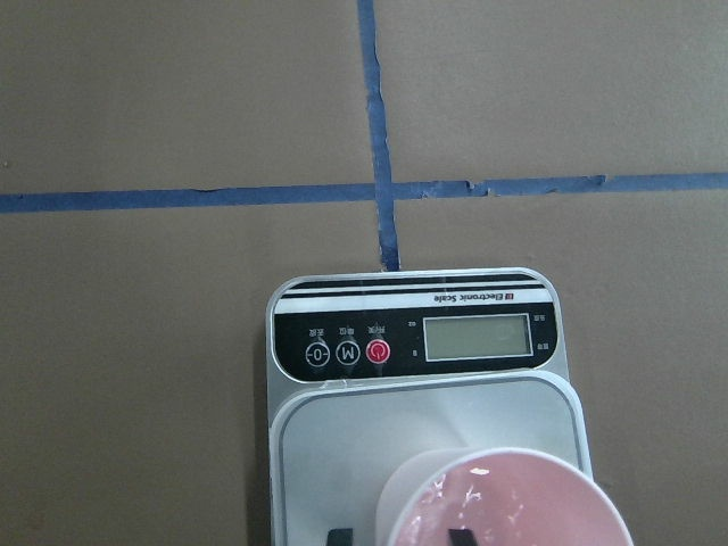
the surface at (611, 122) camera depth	31.8cm
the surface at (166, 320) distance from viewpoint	27.1cm
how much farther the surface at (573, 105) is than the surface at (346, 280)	5.3cm
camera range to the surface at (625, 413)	28.7cm
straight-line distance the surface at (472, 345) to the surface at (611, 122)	16.7cm
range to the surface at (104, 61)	29.2cm
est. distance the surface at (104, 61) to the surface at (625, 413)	34.5cm
